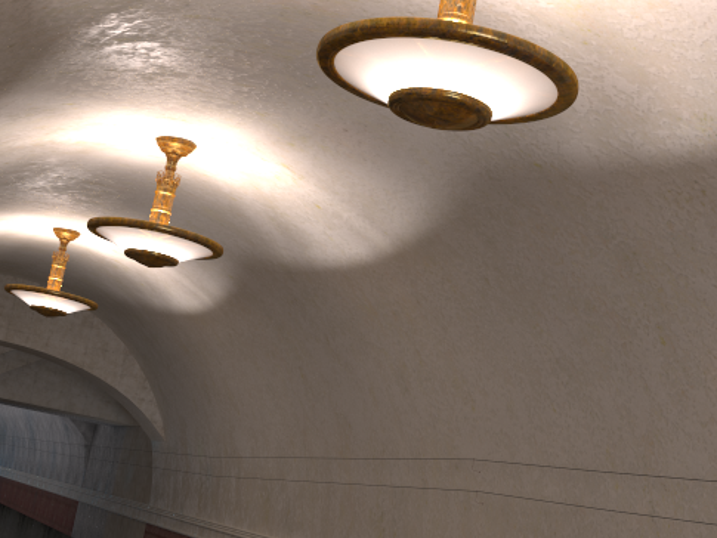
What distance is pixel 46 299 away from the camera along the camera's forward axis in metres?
13.6

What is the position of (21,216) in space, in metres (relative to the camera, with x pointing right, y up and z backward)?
(-3.47, 0.54, -13.33)

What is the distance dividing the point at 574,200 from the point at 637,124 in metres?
1.00

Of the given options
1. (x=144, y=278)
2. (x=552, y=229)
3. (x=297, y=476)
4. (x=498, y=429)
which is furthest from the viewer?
(x=144, y=278)

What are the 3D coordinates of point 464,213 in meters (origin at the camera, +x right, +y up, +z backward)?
(0.68, 0.36, -8.42)

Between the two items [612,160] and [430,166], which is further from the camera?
[430,166]

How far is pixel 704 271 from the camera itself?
6.84m

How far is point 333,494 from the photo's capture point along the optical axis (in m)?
12.8

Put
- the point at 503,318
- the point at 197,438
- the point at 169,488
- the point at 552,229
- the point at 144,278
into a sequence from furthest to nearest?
the point at 169,488 → the point at 197,438 → the point at 144,278 → the point at 503,318 → the point at 552,229

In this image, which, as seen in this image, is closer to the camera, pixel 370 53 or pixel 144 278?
pixel 370 53

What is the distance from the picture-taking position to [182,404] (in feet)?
57.9

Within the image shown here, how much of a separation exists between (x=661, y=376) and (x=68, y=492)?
66.6 ft

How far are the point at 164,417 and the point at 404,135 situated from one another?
1160 centimetres

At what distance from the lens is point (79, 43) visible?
6.93m

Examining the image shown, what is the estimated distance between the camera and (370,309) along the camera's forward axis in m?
10.7

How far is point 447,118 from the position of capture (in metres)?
4.92

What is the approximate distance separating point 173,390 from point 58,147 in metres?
8.37

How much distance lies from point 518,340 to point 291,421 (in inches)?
207

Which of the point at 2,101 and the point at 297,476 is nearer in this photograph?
the point at 2,101

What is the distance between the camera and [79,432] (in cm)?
2519

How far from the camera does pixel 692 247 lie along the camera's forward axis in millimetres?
6811

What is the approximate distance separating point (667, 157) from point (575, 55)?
28.2 inches

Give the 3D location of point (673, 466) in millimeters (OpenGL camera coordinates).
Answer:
(1805, -1131, -7671)
